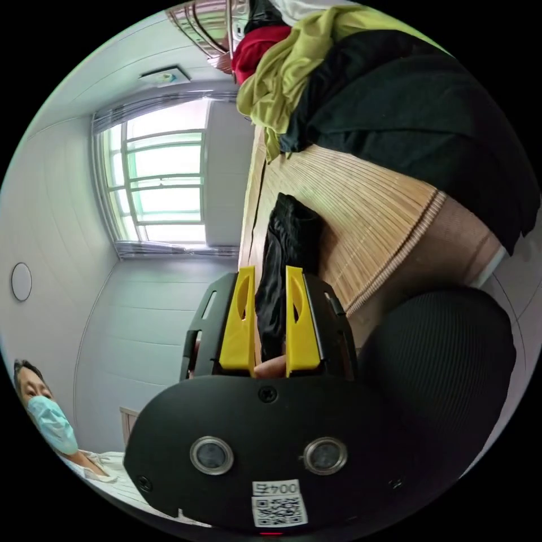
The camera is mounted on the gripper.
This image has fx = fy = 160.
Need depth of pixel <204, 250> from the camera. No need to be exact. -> It's 3.15 metres away.
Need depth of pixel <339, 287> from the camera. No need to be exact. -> It's 0.19 metres away.
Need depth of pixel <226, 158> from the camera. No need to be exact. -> It's 1.93 metres away.
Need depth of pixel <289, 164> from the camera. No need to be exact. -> It's 0.39 metres away.
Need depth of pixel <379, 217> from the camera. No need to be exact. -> It's 0.13 metres away.
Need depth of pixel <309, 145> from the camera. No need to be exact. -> It's 0.27 metres away.
